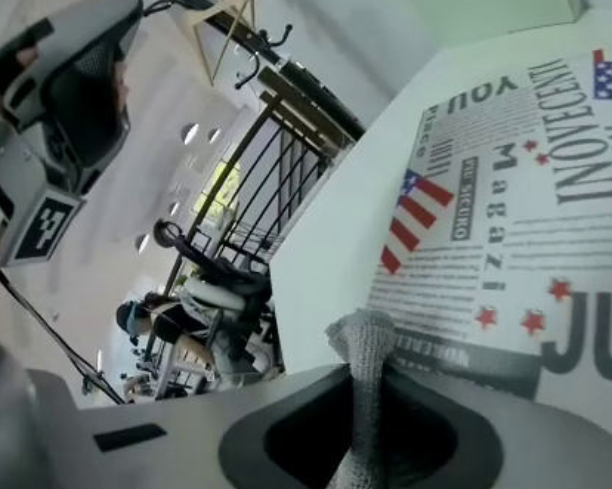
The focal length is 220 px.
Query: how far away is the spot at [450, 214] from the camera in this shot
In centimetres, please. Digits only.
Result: 10.8
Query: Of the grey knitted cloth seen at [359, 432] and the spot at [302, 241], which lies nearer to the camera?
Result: grey knitted cloth seen at [359, 432]
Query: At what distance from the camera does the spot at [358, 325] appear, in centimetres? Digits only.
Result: 9.8
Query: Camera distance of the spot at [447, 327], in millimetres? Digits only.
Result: 83
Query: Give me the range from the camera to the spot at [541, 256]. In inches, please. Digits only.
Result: 2.3
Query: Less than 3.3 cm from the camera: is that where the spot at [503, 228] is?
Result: Nope
